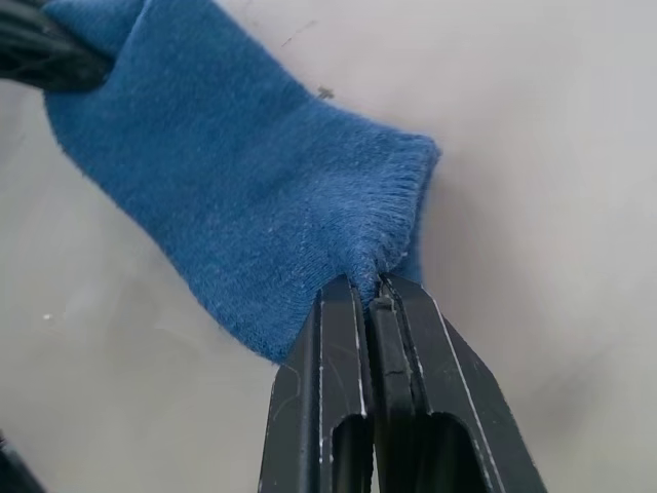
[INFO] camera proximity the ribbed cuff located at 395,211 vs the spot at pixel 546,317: ribbed cuff located at 395,211
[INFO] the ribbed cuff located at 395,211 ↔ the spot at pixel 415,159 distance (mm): 20
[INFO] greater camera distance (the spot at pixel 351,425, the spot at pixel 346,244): spot at pixel 346,244
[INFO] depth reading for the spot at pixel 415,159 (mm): 110
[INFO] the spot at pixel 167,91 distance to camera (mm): 132
